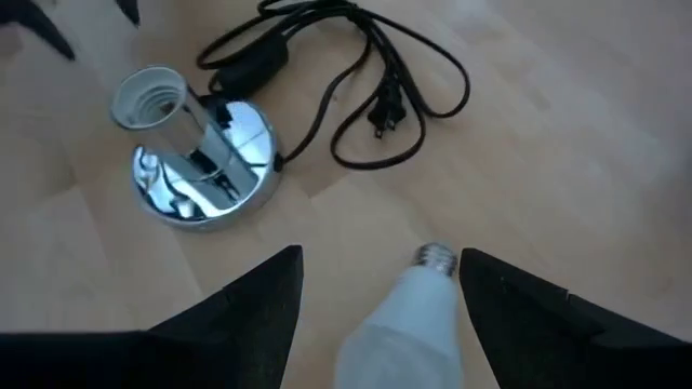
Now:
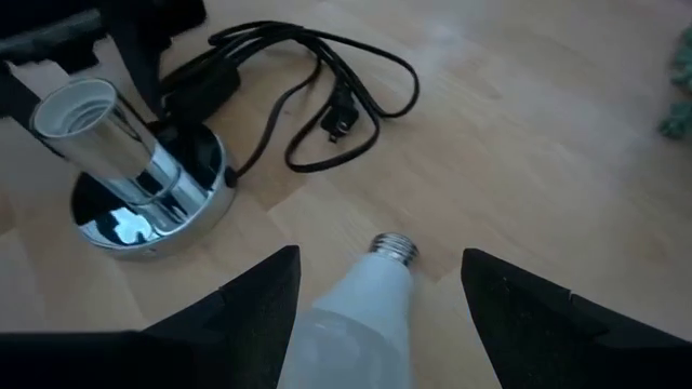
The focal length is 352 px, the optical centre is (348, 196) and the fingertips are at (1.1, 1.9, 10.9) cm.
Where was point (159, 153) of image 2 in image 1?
[211, 132]
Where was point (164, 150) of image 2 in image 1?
[217, 130]
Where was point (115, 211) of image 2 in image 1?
[172, 183]
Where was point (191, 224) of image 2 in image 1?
[243, 205]
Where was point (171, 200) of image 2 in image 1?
[224, 180]
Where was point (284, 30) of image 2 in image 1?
[339, 7]
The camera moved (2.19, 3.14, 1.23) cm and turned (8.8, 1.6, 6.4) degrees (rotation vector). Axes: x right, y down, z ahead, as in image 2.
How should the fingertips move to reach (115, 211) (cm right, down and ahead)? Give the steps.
Same point in image 1: (172, 183)
Lens distortion: small
Corrected for the turn = (172, 183) rotated by (-8.8, -1.6, -6.4) degrees = (160, 258)
Shift in y = 258 − 211 = 47 px
Pixels from centre = 258 − 196 = 62 px
Depth = (focal length × move down − pixels from centre × move ahead) / shift = (352 × 3.14 − 62 × 1.23) / 47 = (1105.28 − 76.26) / 47 = 1029.02 / 47 = 21.9 cm
Right of the camera ≈ -14.7 cm
Down from the camera ≈ 0.9 cm
From the fingertips = (right, down, depth) − fingertips = (-14.7, 0.9, 21.9) − (1.1, 1.9, 10.9) = (-15.8, -1.0, 11.0) cm
Between the fingers? no
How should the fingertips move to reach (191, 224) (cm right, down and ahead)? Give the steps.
Same point in image 1: (243, 205)
Lens distortion: small
Corrected for the turn = (243, 205) rotated by (-8.8, -1.6, -6.4) degrees = (235, 273)
Shift in y = 273 − 224 = 49 px
Pixels from centre = 273 − 196 = 77 px
Depth = (focal length × move down − pixels from centre × move ahead) / shift = (352 × 3.14 − 77 × 1.23) / 49 = (1105.28 − 94.71) / 49 = 1010.57 / 49 = 20.6 cm
Right of the camera = (x − centre x) × depth / focal length = (191 − 348) × 20.6 / 352 = -9.2 cm
Down from the camera = (y − centre y) × depth / focal length = (224 − 196) × 20.6 / 352 = 1.6 cm
From the fingertips = (right, down, depth) − fingertips = (-9.2, 1.6, 20.6) − (1.1, 1.9, 10.9) = (-10.3, -0.3, 9.7) cm
Between the fingers? no
